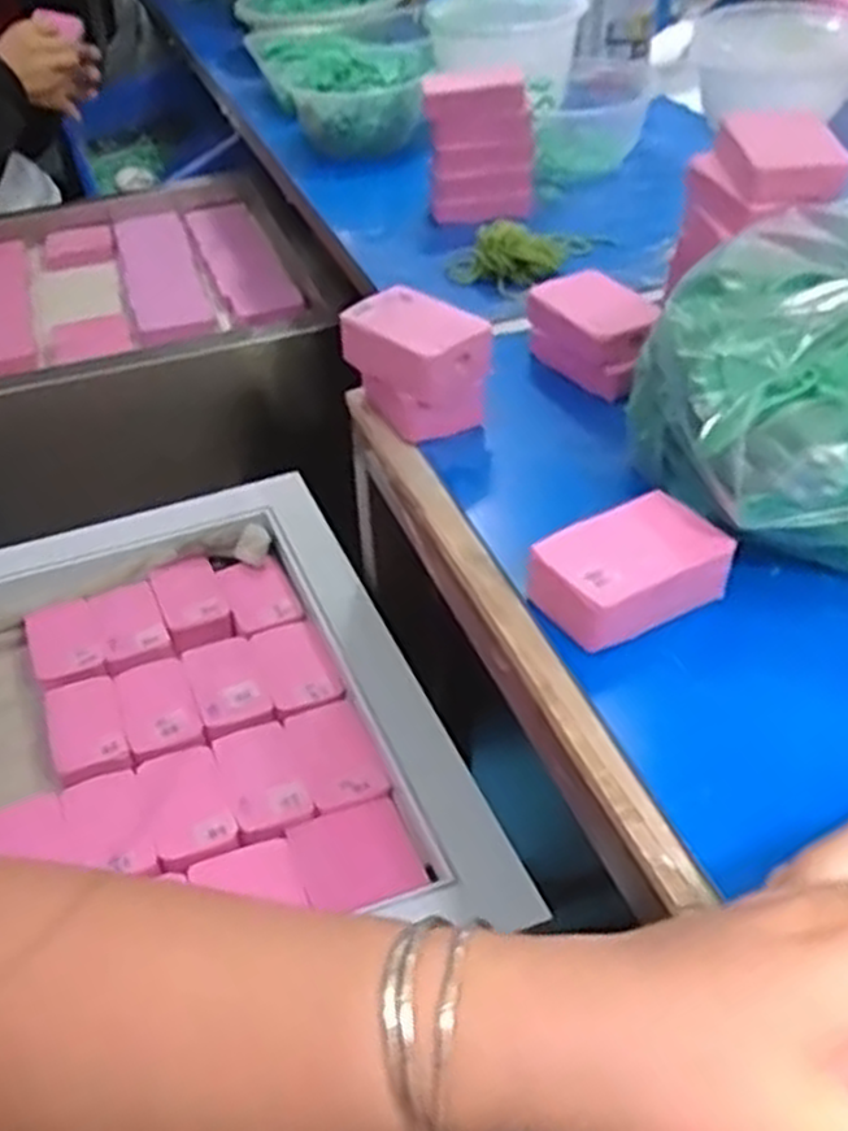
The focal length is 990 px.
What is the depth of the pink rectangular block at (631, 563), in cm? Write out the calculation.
Edges: (541, 612), (722, 530)
Actual span: about 8.1 cm
Span in the image = sqrt((722 - 541)^2 + (612 - 530)^2) = 199 px
Distance = focal length * actual span / span in the image = 990 * 8.1 / 199 = 40.3 cm
